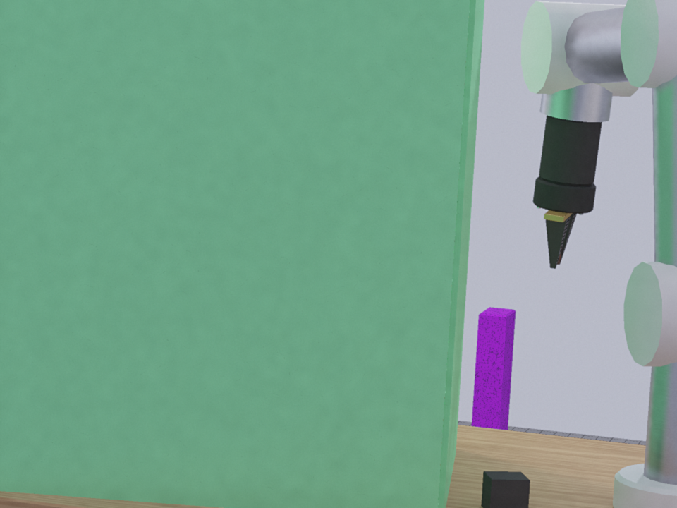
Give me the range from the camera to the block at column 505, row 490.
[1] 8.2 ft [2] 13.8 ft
[1] 8.2 ft
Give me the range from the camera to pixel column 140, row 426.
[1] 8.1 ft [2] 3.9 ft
[1] 8.1 ft
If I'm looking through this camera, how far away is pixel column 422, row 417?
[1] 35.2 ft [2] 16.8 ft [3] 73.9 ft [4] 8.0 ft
[4] 8.0 ft
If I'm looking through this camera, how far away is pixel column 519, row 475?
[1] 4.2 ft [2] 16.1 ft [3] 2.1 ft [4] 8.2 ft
[4] 8.2 ft
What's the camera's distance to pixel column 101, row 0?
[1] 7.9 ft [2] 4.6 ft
[1] 7.9 ft
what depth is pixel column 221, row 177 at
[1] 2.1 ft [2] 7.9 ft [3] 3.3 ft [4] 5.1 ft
[2] 7.9 ft
